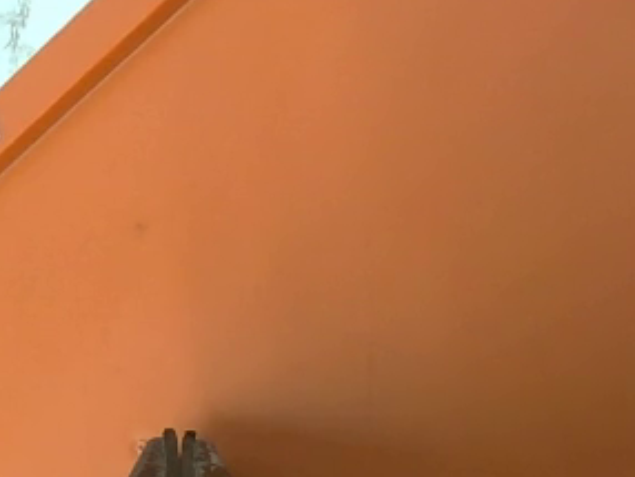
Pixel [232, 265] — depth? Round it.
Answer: 0.16 metres
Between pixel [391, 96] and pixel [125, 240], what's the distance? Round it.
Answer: 0.06 metres
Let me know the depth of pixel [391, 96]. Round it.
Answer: 0.15 metres
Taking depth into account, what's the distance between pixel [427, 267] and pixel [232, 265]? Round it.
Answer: 0.03 metres
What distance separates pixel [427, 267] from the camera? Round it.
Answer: 0.14 metres
